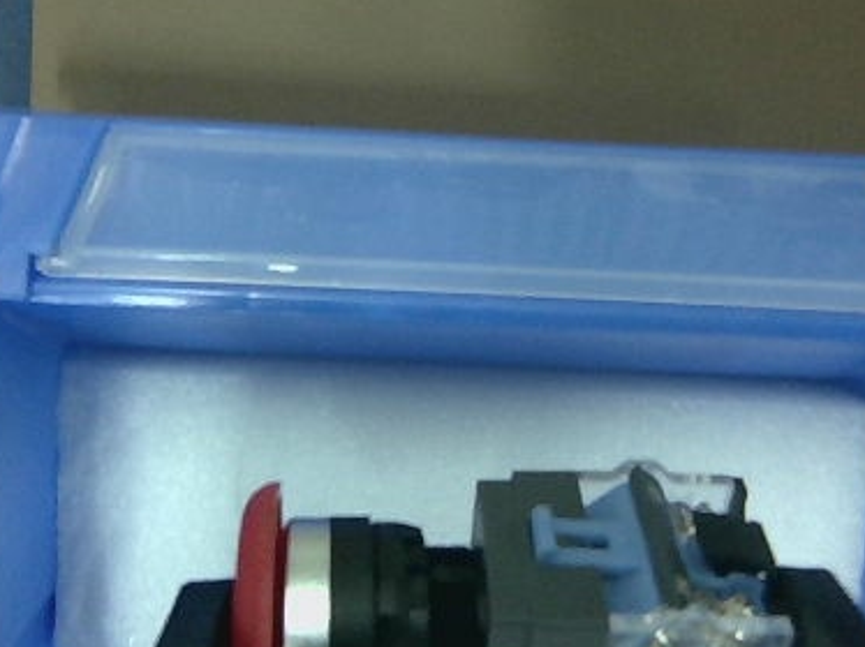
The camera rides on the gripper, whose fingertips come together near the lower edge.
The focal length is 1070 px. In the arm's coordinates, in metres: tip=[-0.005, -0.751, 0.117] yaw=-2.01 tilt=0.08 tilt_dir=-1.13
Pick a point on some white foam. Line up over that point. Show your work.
White foam: pixel (169, 437)
Where the gripper would land: (499, 618)
Error right in the image: about -0.064 m
Error up in the image: about 0.009 m
Image right, in the arm's axes = (cos(yaw), sin(yaw)) = (cos(-2.01), sin(-2.01)) = (-0.425, -0.905)
Image up, in the arm's axes = (-sin(yaw), cos(yaw)) = (0.905, -0.425)
Move = error right * image right + error up * image up = -0.064 * (-0.425, -0.905) + 0.009 * (0.905, -0.425) = (0.035, 0.054) m
Goal = tip + move = (-0.005, -0.751) + (0.035, 0.054) = (0.030, -0.697) m
Length of the move = sqrt(0.035^2 + 0.054^2) = 0.064 m
Lined up to begin with (within 0.02 m)? 0.064 >= 0.02, so no
